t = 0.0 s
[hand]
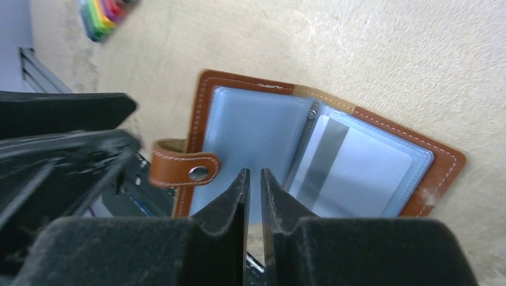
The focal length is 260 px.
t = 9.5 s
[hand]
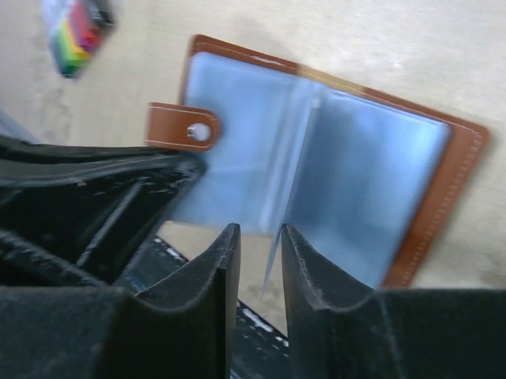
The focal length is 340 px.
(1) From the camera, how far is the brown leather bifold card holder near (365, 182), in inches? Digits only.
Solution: 6.6
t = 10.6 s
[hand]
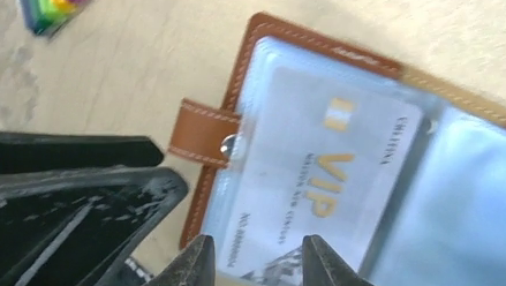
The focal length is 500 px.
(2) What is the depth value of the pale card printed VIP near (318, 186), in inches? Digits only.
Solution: 7.2
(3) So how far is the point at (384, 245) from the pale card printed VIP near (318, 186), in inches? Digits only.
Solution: 1.3
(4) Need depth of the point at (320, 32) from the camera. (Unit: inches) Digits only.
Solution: 8.3
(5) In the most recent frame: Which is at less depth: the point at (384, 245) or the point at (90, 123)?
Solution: point at (384, 245)
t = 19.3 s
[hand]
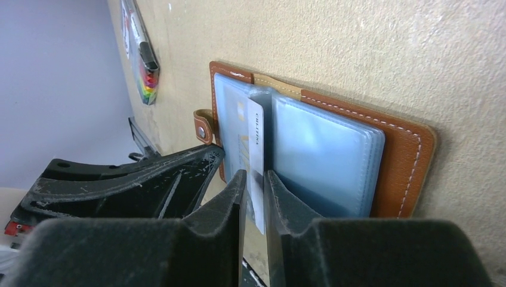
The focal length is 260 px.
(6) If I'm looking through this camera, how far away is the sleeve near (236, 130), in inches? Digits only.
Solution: 6.6
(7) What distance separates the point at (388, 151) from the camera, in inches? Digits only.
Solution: 3.5
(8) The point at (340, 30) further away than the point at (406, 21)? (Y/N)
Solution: Y.
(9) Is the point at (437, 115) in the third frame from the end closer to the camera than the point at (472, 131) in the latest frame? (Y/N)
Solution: N.
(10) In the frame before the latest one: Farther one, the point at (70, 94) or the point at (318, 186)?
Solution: point at (70, 94)
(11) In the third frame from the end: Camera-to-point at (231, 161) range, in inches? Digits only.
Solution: 7.4
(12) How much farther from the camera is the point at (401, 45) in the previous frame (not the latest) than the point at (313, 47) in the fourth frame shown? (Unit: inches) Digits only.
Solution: 2.9
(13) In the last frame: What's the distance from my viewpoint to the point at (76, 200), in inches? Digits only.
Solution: 6.2
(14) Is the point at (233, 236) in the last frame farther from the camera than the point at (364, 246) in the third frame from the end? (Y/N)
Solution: N.
